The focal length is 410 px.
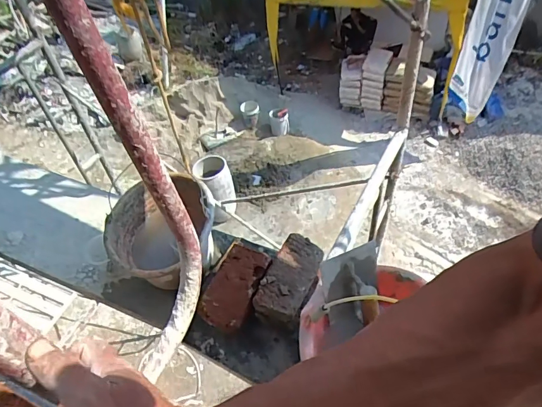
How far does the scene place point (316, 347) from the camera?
723 mm

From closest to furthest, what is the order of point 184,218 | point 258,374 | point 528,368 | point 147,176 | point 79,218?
point 528,368 < point 147,176 < point 184,218 < point 258,374 < point 79,218

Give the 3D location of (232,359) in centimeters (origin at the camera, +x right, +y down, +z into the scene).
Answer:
(-8.5, 34.1, 89.9)

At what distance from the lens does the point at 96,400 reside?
24.8cm

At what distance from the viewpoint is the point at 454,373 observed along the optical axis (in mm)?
234

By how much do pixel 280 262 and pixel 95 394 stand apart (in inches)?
27.38

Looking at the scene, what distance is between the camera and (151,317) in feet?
3.456

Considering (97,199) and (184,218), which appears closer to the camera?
(184,218)

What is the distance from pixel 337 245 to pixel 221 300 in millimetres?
438

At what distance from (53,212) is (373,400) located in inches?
49.11

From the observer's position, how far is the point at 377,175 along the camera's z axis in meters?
1.406

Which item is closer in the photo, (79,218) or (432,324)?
(432,324)

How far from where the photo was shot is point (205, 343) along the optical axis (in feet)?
3.018

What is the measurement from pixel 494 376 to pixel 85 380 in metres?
0.245

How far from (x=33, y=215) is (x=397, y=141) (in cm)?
123.3

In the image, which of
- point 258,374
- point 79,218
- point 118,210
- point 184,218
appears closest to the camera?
point 184,218

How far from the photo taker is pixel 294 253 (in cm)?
94.7

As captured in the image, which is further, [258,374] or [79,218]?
[79,218]

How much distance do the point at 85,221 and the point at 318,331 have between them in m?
0.828

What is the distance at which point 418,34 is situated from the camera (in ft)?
3.825

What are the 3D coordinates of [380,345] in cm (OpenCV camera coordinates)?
(6.7, 8.7, 25.2)

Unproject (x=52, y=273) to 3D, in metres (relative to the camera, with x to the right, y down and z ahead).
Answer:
(-0.588, 0.189, 1.107)

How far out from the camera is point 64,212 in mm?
1258
